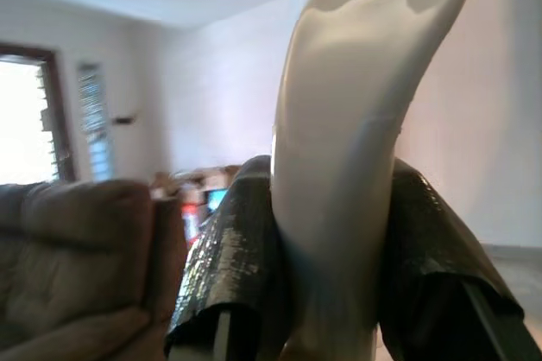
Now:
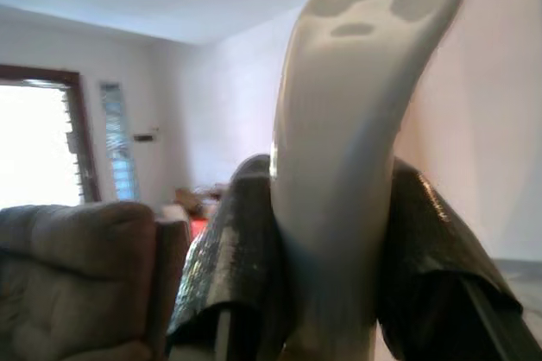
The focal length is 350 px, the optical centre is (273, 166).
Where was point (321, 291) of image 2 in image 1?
on the gripper
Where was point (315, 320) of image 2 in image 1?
on the gripper
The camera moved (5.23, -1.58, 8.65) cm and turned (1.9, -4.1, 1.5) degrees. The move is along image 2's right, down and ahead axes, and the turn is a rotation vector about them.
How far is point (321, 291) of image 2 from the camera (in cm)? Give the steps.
Match in image 1: it moves with the camera, so can't triangulate
Depth ≈ 6.4 cm
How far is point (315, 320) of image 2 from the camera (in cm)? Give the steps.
Match in image 1: it moves with the camera, so can't triangulate
Depth ≈ 6.7 cm
